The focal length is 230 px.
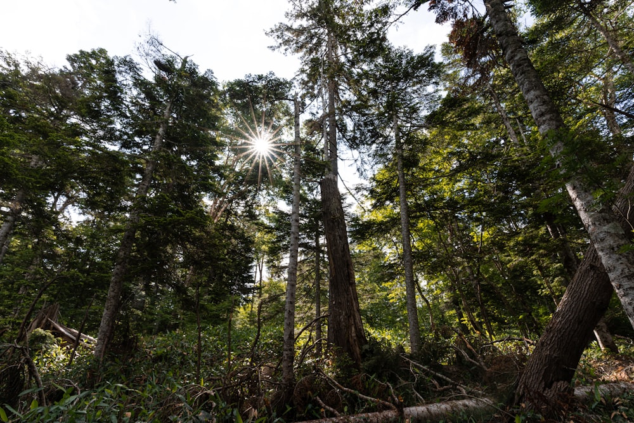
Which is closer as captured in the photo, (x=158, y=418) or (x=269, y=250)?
(x=158, y=418)

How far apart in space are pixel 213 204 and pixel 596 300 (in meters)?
15.6

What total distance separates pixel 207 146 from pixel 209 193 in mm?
2505

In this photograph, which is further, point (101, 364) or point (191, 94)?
point (191, 94)

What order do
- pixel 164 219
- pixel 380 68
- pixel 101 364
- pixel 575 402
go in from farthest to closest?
pixel 380 68
pixel 164 219
pixel 101 364
pixel 575 402

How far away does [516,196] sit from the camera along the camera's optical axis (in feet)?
28.2

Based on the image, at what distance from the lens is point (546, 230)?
415 inches

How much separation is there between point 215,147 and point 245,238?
5232 millimetres

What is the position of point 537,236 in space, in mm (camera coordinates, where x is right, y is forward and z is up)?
(8557, 9055, -985)

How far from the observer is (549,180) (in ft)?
10.4

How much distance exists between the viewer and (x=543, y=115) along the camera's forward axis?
13.2 ft

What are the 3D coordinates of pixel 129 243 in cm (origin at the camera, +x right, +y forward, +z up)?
(-694, 861, -119)

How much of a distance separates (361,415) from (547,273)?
1358 centimetres

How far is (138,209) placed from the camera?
877 centimetres

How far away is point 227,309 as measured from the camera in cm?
1036

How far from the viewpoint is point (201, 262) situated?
8.87 m

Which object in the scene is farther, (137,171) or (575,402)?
(137,171)

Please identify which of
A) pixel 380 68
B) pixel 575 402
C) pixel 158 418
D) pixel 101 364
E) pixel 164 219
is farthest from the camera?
pixel 380 68

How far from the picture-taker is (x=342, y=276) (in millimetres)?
7031

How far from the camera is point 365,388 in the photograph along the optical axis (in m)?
4.89

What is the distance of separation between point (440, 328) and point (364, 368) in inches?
156

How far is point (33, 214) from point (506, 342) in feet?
55.8

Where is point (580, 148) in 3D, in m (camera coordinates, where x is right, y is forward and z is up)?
(3.27, 2.89, 0.78)
